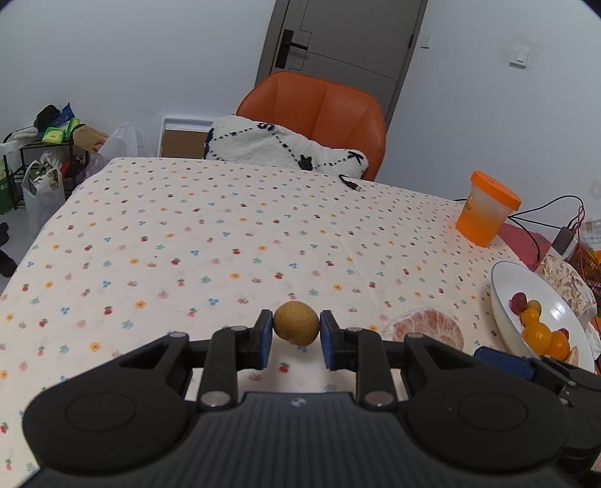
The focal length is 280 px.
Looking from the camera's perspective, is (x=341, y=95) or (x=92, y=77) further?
(x=92, y=77)

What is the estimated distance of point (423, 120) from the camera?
1.284 meters

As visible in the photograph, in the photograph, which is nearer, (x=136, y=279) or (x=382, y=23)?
(x=136, y=279)

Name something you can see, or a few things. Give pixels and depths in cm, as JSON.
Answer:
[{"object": "small round yellow-brown fruit", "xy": [296, 327], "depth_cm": 13.8}, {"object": "orange chair", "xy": [319, 109], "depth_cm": 81.1}, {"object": "white cushion", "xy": [285, 148], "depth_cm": 73.1}]

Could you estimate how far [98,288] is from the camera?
170 millimetres

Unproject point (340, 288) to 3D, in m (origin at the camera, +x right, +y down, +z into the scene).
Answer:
(0.037, 0.032, 0.239)

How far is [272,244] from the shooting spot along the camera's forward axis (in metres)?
0.266

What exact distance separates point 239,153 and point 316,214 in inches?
18.46

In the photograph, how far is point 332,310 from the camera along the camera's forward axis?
216mm

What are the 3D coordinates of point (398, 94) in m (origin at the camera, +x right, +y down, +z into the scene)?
(0.626, -0.979, 1.463)

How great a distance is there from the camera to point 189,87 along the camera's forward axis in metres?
1.235

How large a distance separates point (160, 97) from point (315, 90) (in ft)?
3.157

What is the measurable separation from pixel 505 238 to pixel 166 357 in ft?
2.050

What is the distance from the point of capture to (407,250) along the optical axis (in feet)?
1.053

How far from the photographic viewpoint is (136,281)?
0.187 meters

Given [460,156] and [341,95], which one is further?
[460,156]

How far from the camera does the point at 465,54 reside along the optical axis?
920mm

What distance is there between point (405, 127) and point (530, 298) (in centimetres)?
143.9
